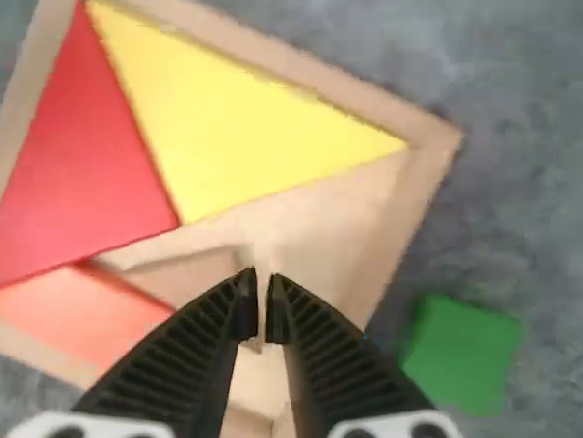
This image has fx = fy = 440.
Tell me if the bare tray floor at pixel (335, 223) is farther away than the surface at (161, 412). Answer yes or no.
Yes.
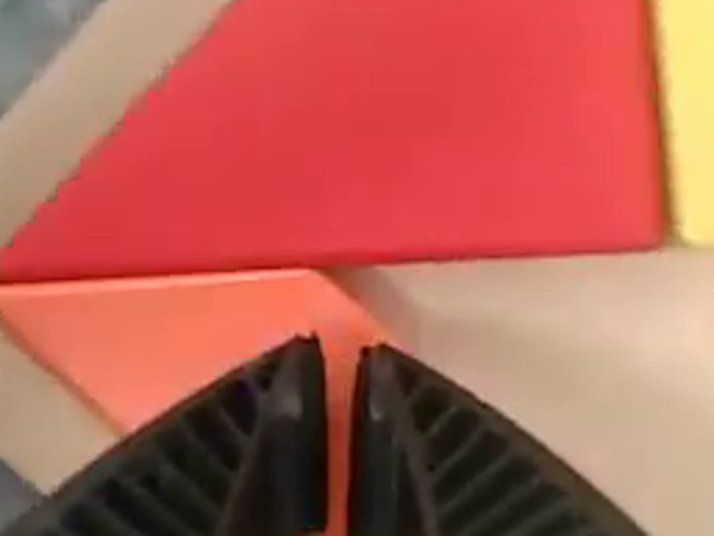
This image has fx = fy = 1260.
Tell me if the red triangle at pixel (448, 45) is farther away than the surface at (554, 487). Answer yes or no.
Yes.
